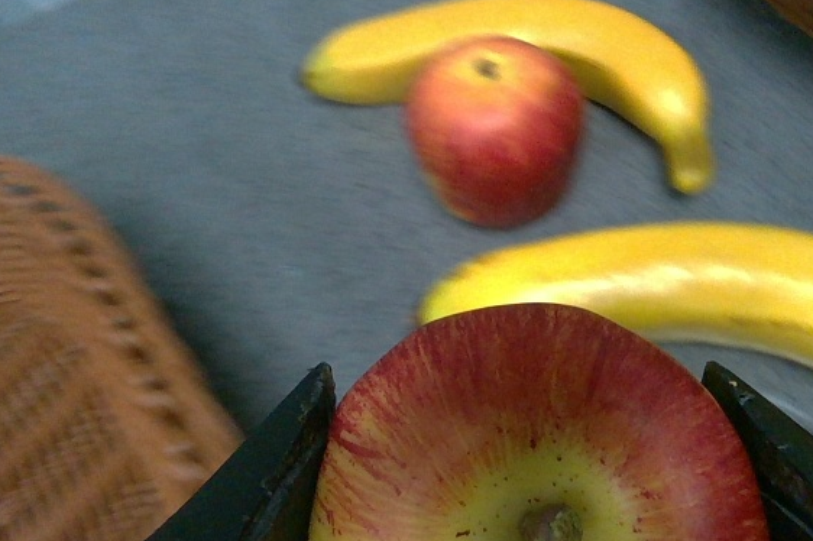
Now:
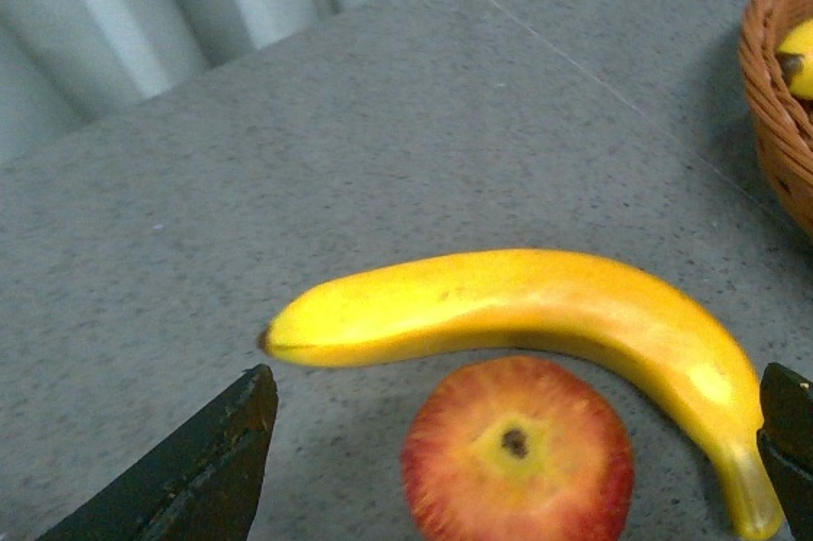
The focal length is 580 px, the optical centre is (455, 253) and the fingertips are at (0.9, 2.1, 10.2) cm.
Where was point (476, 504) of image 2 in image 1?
[456, 103]
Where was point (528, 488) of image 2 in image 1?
[494, 92]
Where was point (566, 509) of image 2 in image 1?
[522, 105]
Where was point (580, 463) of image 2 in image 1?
[538, 79]
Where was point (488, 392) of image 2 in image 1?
[471, 43]
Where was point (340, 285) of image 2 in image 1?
[364, 24]
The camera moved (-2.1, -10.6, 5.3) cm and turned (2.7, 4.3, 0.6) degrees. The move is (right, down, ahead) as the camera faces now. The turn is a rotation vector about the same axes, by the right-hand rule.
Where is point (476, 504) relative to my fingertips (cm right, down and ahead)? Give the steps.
Same point in image 1: (456, 103)
Lens distortion: small
Corrected for the turn = (456, 103) rotated by (-2.7, -4.3, -0.6) degrees = (411, 132)
Disparity in y = 132 − 504 = -372 px
Pixels from centre = 132 − 253 = -121 px
Depth = (focal length × move down − pixels from centre × move ahead) / disparity = (580 × (-10.6) − (-121) × 5.3) / (-372) = (-6148 − (-641.3)) / (-372) = -5506.7 / (-372) = 14.8 cm
Right of the camera = (x − centre x) × depth / focal length = (476 − 455) × 14.8 / 580 = 0.5 cm
Down from the camera = (y − centre y) × depth / focal length = (504 − 253) × 14.8 / 580 = 6.4 cm
From the fingertips = (right, down, depth) − fingertips = (0.5, 6.4, 14.8) − (0.9, 2.1, 10.2) = (-0.4, 4.3, 4.6) cm
Would the fingertips close on that exact spot? no
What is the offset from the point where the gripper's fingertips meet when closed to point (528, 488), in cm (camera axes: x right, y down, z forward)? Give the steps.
Same point in image 1: (494, 92)
Lens distortion: small
Corrected for the turn = (494, 92) rotated by (-2.7, -4.3, -0.6) degrees = (449, 121)
Disparity in y = 121 − 488 = -367 px
Pixels from centre = 121 − 253 = -132 px
Depth = (focal length × move down − pixels from centre × move ahead) / disparity = (580 × (-10.6) − (-132) × 5.3) / (-367) = (-6148 − (-699.6)) / (-367) = -5448.4 / (-367) = 14.8 cm
Right of the camera = (x − centre x) × depth / focal length = (528 − 455) × 14.8 / 580 = 1.9 cm
Down from the camera = (y − centre y) × depth / focal length = (488 − 253) × 14.8 / 580 = 6.0 cm
From the fingertips = (right, down, depth) − fingertips = (1.9, 6.0, 14.8) − (0.9, 2.1, 10.2) = (1.0, 3.9, 4.6) cm
Would the fingertips close on that exact spot? no
